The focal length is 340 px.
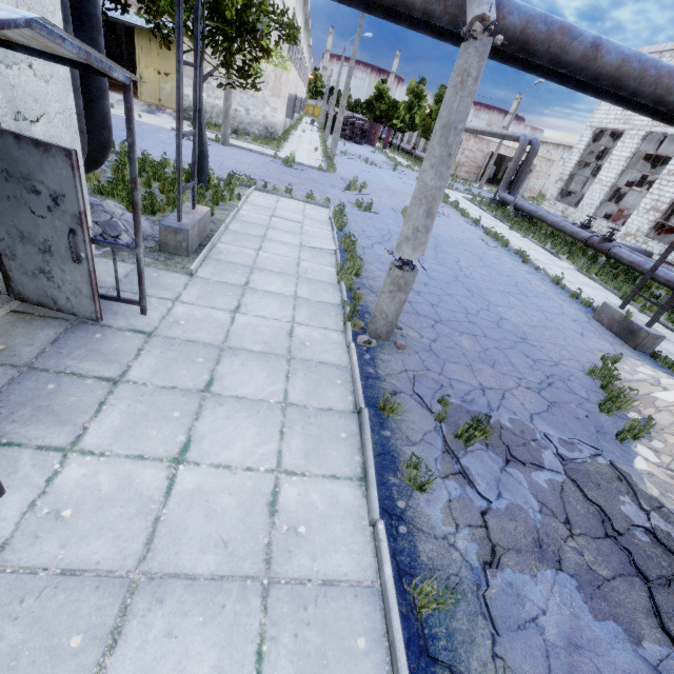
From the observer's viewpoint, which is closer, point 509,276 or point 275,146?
point 509,276

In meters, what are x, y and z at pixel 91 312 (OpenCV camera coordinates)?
(-3.34, -0.34, 4.57)

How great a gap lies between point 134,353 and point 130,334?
44 centimetres

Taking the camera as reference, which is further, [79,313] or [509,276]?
[509,276]

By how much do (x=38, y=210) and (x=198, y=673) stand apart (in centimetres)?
477

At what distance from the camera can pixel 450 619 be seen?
2.87 m

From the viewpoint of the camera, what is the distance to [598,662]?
2865 mm

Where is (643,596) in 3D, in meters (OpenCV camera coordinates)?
(3.21, 2.71, 3.52)

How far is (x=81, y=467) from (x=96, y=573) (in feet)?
3.30

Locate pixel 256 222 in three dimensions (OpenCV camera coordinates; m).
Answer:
(-2.39, -3.39, 9.98)

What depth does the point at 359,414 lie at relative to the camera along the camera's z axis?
463 centimetres

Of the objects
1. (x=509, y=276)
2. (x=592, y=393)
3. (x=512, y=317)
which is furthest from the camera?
(x=509, y=276)

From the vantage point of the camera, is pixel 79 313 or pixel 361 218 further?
pixel 361 218

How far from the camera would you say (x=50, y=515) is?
2789 mm

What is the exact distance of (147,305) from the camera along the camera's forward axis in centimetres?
541

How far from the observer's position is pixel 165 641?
2.36 metres

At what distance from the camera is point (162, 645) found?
7.68 feet

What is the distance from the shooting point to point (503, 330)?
816 centimetres

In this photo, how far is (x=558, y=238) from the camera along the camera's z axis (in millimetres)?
21594

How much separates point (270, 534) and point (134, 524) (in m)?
1.16

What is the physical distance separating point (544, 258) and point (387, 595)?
1762 cm

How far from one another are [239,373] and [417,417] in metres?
2.61

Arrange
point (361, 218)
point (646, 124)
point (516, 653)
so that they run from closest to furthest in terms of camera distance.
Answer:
point (516, 653), point (361, 218), point (646, 124)
